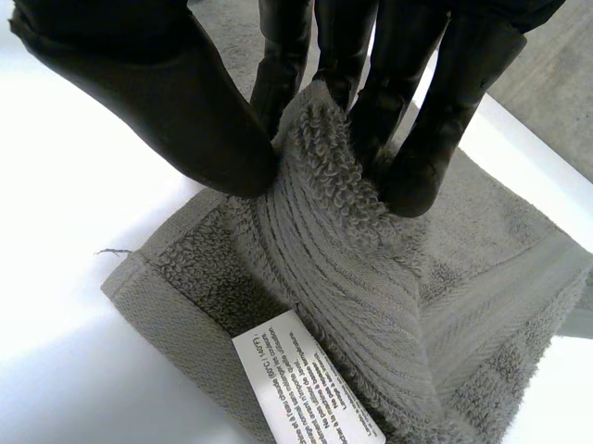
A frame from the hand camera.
How far from the camera would you say the surface at [86, 201] is? Report lengths in meters.
0.231
Compute the norm of the vector from the surface at [63, 169] to the surface at [86, 201]. Report lengths in meters.
0.030
Checking: how far is the surface at [79, 287] from my camera right now? Report lengths in meters.
0.203
Let me know the depth of the surface at [23, 214]. Report lengths in meters.
0.214
What's the depth to the surface at [62, 270]? Report lengths in meters.
0.204
how far away is the surface at [528, 111] from the camera in this shot
Report lengths in meters.
0.631
0.3 m — is the surface at [538, 42] closer than that to the camera? Reply YES or NO.
NO.
